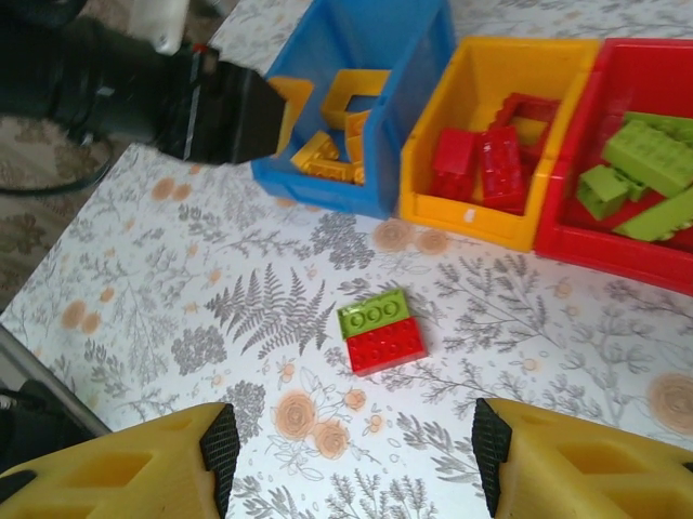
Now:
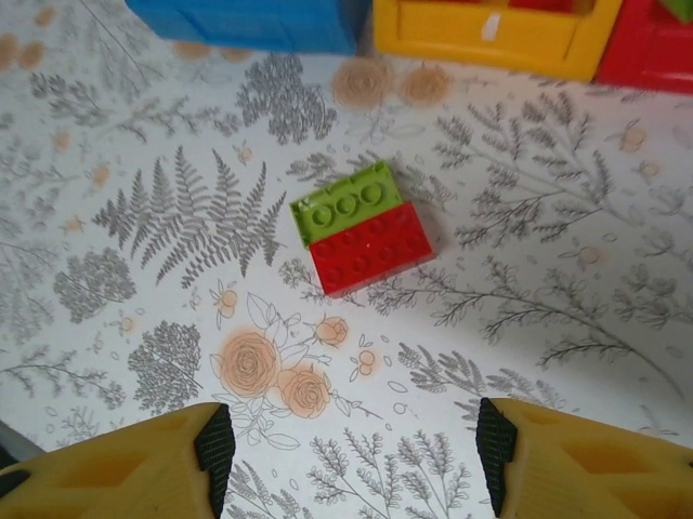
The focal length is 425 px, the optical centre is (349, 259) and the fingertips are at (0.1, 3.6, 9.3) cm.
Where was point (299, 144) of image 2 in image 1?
[348, 270]
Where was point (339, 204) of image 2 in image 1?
[368, 313]
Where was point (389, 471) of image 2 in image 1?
[382, 503]
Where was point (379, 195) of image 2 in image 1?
[395, 310]
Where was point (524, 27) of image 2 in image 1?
[489, 218]
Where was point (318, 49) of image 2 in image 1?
[365, 214]
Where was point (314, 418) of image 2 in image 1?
[335, 460]
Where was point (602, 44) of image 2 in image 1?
[533, 233]
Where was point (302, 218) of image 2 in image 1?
[344, 320]
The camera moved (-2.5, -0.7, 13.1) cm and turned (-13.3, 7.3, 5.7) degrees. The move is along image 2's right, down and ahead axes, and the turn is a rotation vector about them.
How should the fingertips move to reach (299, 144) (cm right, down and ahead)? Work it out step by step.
Same point in image 1: (348, 270)
Lens distortion: small
Corrected for the turn = (348, 270) rotated by (13.3, -7.3, -5.7) degrees = (289, 173)
Disparity in y = 173 - 144 = 29 px
Pixels from centre = 173 - 259 = -86 px
Depth = (focal length × move down - pixels from centre × move ahead) / disparity = (425 × (-0.7) - (-86) × 13.1) / 29 = (-297.5 - (-1126.6)) / 29 = 829.1 / 29 = 28.6 cm
Right of the camera = (x - centre x) × depth / focal length = (299 - 349) × 28.6 / 425 = -3.4 cm
Down from the camera = (y - centre y) × depth / focal length = (144 - 259) × 28.6 / 425 = -7.7 cm
From the fingertips = (right, down, depth) - fingertips = (-3.4, -7.7, 28.6) - (0.1, 3.6, 9.3) = (-3.5, -11.3, 19.3) cm
Between the fingers? no
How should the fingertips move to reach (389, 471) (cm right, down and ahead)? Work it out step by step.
Same point in image 1: (382, 503)
Lens distortion: small
Corrected for the turn = (382, 503) rotated by (13.3, -7.3, -5.7) degrees = (344, 383)
Disparity in y = 383 - 471 = -88 px
Pixels from centre = 383 - 259 = 124 px
Depth = (focal length × move down - pixels from centre × move ahead) / disparity = (425 × (-0.7) - 124 × 13.1) / (-88) = (-297.5 - 1624.4) / (-88) = -1921.9 / (-88) = 21.8 cm
Right of the camera = (x - centre x) × depth / focal length = (389 - 349) × 21.8 / 425 = 2.1 cm
Down from the camera = (y - centre y) × depth / focal length = (471 - 259) × 21.8 / 425 = 10.9 cm
From the fingertips = (right, down, depth) - fingertips = (2.1, 10.9, 21.8) - (0.1, 3.6, 9.3) = (2.0, 7.3, 12.5) cm
Between the fingers? no
